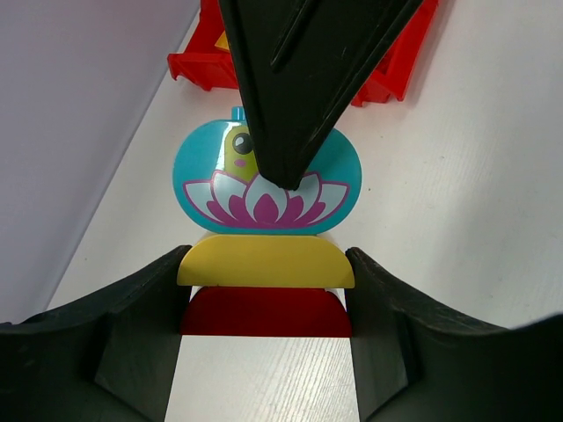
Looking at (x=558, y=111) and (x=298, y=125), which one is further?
(x=558, y=111)

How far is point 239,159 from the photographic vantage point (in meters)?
0.11

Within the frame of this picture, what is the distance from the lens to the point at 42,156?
505mm

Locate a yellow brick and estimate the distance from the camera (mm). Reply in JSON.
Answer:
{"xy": [265, 263], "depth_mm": 117}

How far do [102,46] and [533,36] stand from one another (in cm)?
57.1

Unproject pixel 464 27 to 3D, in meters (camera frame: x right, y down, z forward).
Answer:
(0.207, -0.210, 0.378)

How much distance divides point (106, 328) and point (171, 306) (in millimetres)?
44

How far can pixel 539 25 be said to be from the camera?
0.34 metres

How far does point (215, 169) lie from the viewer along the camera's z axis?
0.11 metres

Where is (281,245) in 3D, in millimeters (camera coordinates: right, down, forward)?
(1, 10, 117)

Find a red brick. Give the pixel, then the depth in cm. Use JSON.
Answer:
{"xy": [265, 313], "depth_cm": 12.0}

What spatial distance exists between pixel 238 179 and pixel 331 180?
3.0cm

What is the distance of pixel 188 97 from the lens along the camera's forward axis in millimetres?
547

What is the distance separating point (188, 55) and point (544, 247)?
1.474 ft

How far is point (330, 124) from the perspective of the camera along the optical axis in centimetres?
9.9

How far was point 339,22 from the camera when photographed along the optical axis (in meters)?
0.09

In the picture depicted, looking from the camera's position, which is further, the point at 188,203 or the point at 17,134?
the point at 17,134

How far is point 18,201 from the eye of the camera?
0.49 metres

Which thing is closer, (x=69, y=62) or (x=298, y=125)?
(x=298, y=125)
